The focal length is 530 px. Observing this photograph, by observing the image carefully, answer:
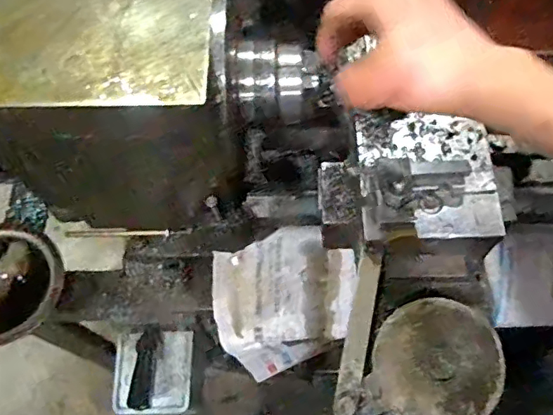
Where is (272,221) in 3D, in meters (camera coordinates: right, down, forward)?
(-0.003, 0.014, 0.528)

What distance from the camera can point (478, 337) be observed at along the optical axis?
402mm

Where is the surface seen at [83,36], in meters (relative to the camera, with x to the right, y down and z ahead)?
(-0.138, -0.123, 0.399)

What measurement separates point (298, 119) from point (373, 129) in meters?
0.07

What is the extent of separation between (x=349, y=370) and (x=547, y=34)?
1.931ft

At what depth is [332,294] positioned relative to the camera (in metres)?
0.59

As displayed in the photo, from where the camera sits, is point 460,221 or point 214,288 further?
point 214,288

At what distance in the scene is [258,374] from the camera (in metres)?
0.79

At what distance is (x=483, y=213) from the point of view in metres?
0.42

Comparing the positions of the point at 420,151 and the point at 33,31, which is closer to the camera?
the point at 33,31

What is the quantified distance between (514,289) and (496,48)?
1.185 ft

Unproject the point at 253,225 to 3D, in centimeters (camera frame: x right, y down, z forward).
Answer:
(-2.2, 1.8, 52.9)

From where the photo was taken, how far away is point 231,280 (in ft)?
1.97

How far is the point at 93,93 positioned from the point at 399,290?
287mm

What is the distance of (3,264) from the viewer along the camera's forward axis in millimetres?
600

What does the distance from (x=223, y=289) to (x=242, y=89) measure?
0.26 m

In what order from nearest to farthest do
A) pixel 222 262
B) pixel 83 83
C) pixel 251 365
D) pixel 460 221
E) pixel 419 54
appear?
pixel 419 54
pixel 83 83
pixel 460 221
pixel 222 262
pixel 251 365

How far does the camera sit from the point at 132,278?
2.076 feet

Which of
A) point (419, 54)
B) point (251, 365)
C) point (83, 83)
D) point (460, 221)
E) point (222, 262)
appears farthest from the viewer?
point (251, 365)

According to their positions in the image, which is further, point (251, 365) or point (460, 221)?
point (251, 365)

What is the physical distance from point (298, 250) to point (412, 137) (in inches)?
7.82

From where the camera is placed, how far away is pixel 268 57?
17.09 inches

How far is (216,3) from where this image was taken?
401mm
